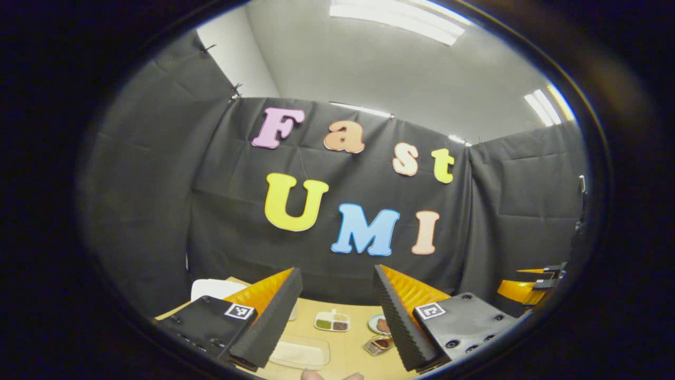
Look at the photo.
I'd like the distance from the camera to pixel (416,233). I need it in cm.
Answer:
85.6 cm
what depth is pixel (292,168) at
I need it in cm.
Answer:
95.3 cm
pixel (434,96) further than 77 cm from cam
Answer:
yes
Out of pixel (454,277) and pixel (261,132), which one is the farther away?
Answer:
pixel (261,132)
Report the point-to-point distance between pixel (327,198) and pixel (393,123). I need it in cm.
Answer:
71.2 cm
